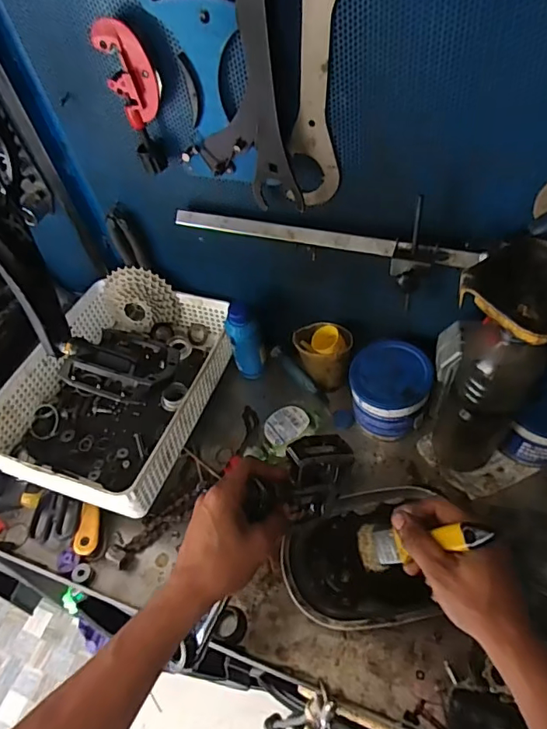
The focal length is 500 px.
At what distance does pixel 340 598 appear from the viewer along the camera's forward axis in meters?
0.575

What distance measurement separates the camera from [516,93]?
0.421m

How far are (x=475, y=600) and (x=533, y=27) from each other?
451 mm

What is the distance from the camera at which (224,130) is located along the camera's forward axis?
0.524 m

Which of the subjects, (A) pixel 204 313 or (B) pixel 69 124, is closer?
(B) pixel 69 124

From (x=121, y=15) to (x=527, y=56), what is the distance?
0.372m

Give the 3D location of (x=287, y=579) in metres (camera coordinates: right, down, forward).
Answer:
(0.017, 0.247, 0.578)

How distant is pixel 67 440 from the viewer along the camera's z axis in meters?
0.700

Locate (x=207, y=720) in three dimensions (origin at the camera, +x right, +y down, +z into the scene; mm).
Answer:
(-166, 887, 1254)

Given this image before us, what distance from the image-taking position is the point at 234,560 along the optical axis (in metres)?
0.417

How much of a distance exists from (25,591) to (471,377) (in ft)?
4.067

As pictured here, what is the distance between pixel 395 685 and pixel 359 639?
55 millimetres

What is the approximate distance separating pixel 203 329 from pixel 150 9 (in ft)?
1.424

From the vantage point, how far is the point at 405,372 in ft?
2.081

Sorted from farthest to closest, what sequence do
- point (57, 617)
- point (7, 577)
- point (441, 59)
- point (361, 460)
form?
1. point (57, 617)
2. point (7, 577)
3. point (361, 460)
4. point (441, 59)

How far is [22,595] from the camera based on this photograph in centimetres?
124.7

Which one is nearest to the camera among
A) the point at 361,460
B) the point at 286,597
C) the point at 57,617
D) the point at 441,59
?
the point at 441,59

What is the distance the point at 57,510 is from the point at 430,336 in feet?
1.776

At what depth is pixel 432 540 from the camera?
0.444 m

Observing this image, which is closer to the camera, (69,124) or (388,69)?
(388,69)

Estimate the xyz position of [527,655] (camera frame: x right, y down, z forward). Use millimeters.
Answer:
(191, 218, 377)

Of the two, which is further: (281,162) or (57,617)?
(57,617)

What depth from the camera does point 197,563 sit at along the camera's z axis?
1.347ft
